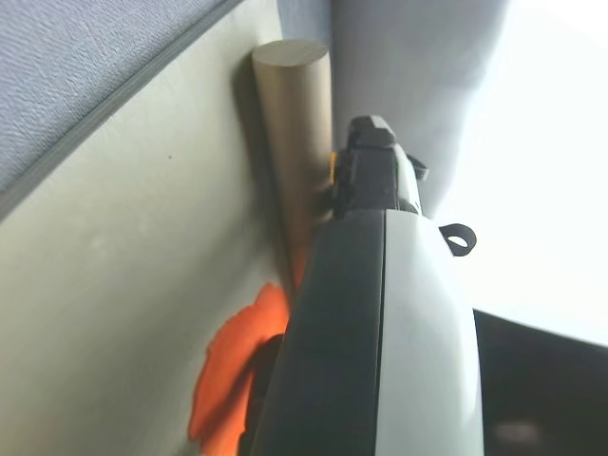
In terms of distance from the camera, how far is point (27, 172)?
0.061 metres

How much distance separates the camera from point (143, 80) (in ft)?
0.252
